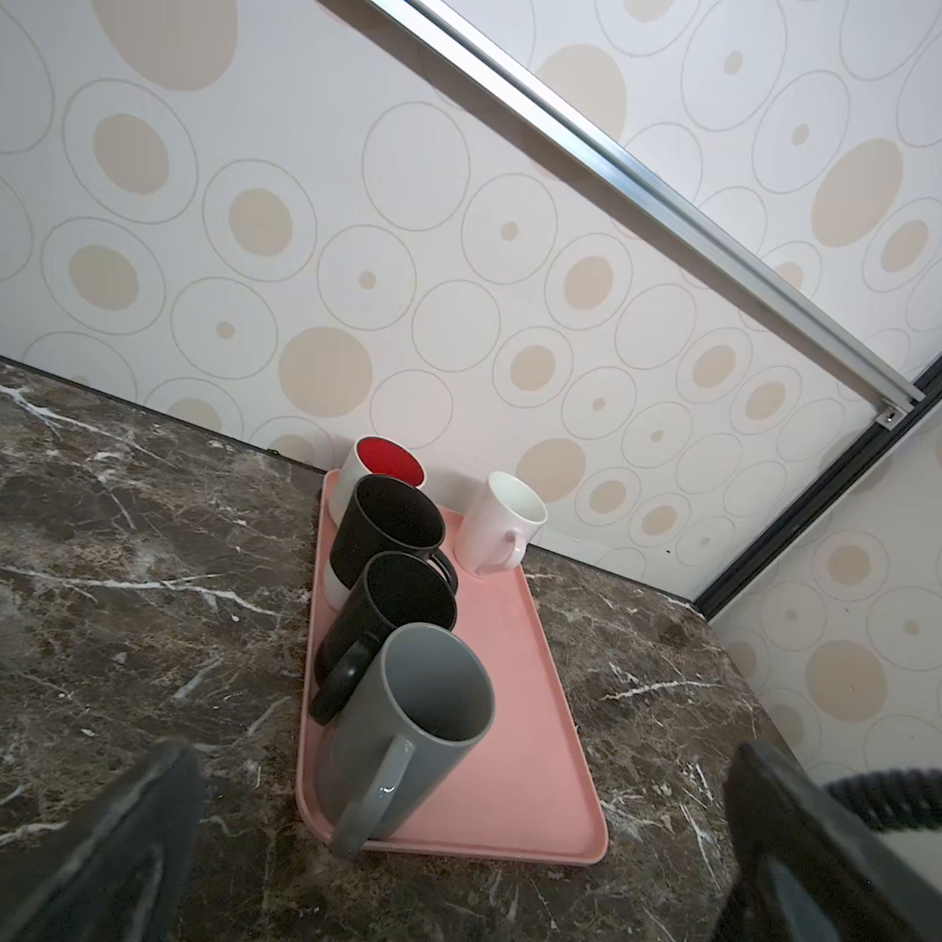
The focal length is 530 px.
**In the camera's view, would moving the gripper a little to the left bring it sideways nearer to the black mug seen at column 401, row 593?**
Yes

**If a second camera were placed far out along the first camera's view direction, facing back at it, which object would it see as closer, the grey mug seen at column 391, row 740 or the black mug seen at column 401, row 593?**
The black mug

